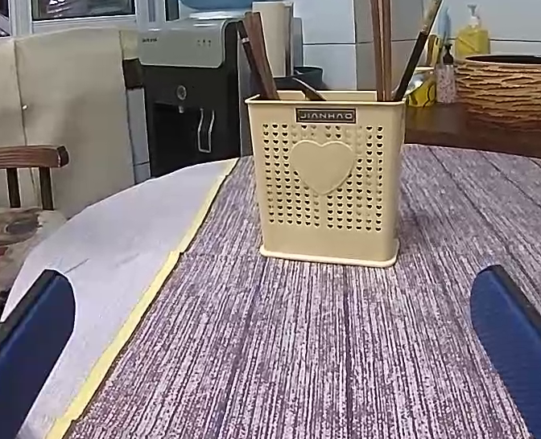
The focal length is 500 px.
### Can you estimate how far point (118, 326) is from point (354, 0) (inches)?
38.0

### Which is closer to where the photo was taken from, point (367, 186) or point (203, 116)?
point (367, 186)

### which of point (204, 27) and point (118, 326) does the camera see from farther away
point (204, 27)

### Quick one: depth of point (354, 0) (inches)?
41.9

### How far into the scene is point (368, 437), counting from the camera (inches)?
10.1

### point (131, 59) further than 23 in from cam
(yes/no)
Yes.

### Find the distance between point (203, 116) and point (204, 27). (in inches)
8.5

